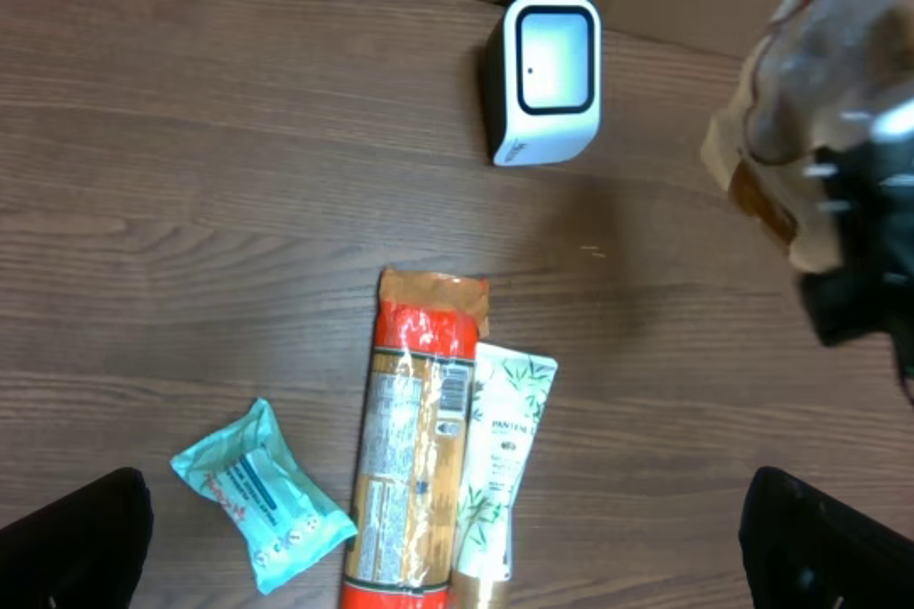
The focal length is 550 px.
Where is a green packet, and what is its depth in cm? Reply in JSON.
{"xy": [239, 471], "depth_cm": 40.3}
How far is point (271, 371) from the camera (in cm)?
45.2
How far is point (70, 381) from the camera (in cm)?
41.6
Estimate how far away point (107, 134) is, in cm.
44.1
